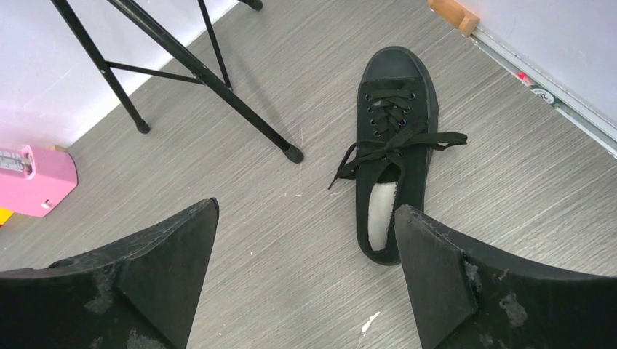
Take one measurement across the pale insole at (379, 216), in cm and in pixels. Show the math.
Real size ≈ 6.9 cm
Edge pixels: (374, 250), (384, 183)
Size in the image = √((384 − 374)² + (250 − 183)²) = 68 px
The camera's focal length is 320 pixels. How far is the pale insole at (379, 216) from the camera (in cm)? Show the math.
Distance = focal length × real size ÷ size in the image = 320 × 6.9 ÷ 68 = 32.5 cm
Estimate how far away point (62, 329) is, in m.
0.059
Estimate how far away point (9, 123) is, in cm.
55.2
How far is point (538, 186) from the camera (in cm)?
30.6
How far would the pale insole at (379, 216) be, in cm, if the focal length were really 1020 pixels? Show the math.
Distance = focal length × real size ÷ size in the image = 1020 × 6.9 ÷ 68 = 103.5 cm
